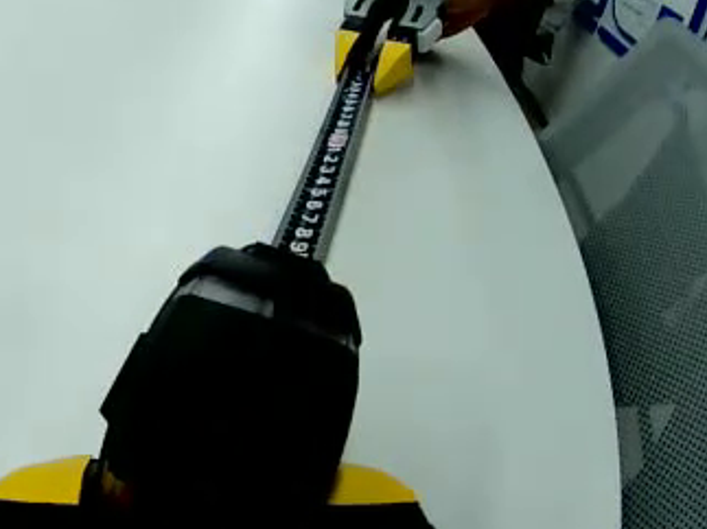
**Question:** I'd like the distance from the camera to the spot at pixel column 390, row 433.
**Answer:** 16.9cm

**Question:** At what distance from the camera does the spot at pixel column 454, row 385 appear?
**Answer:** 19.3cm

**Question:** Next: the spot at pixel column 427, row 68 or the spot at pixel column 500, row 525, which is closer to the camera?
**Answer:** the spot at pixel column 500, row 525

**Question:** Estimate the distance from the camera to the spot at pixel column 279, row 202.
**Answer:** 22.7cm

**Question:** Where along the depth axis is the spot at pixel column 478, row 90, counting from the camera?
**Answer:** 43.2cm

